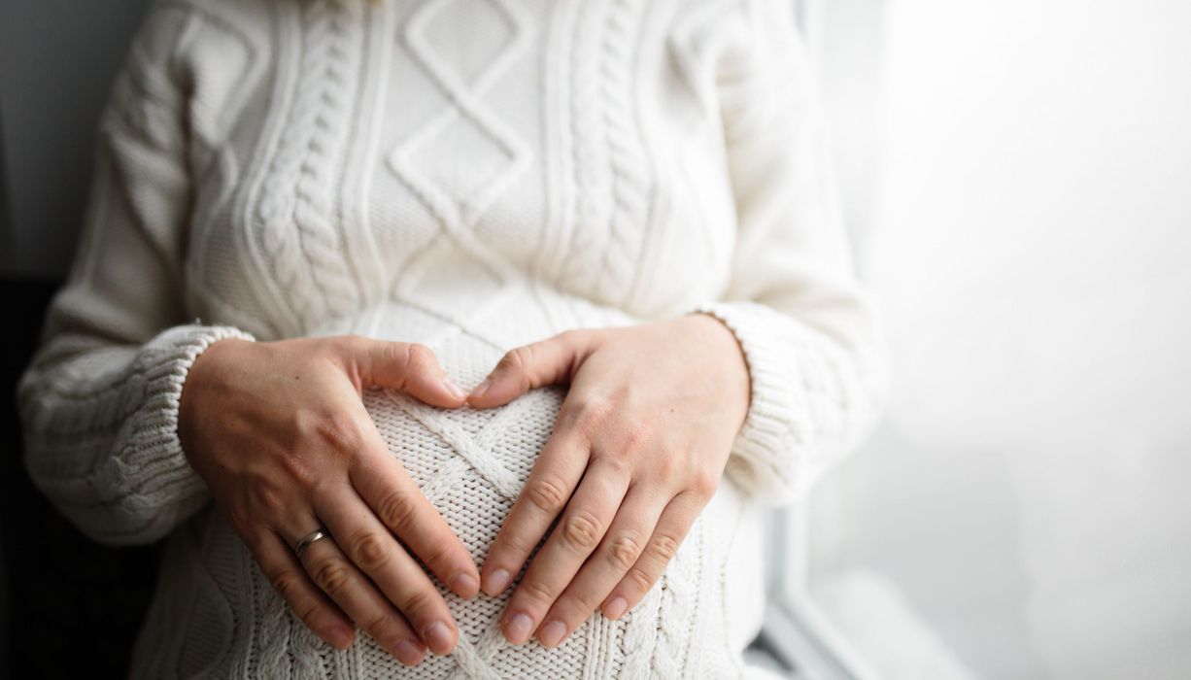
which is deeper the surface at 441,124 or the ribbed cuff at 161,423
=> the surface at 441,124
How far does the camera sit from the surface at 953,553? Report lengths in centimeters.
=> 64.4 centimeters
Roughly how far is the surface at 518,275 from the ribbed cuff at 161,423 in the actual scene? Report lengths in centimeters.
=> 18.4 centimeters
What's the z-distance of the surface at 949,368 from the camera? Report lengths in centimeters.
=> 63.3 centimeters
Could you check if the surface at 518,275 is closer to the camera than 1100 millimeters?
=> yes
